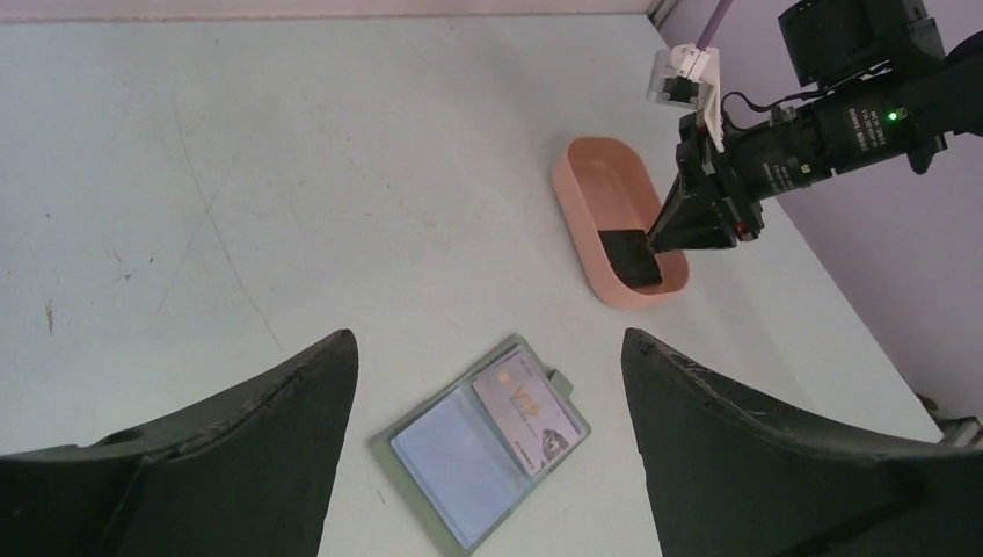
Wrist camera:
I'm about to grab the silvery credit card at <510, 385>. How wide is it?
(A) 1.1 in
(B) 2.1 in
(C) 0.6 in
=> B
The silvery credit card at <510, 385> — how long is it?
(A) 1.0 in
(B) 3.6 in
(C) 1.9 in
(D) 0.5 in
=> B
Can you tell how far the card holder at <461, 480> is from the camera?
(A) 14.6 in
(B) 21.9 in
=> A
What's the distance from my viewpoint to the silvery credit card at <510, 385>?
(A) 35.2 in
(B) 7.5 in
(C) 16.2 in
=> C
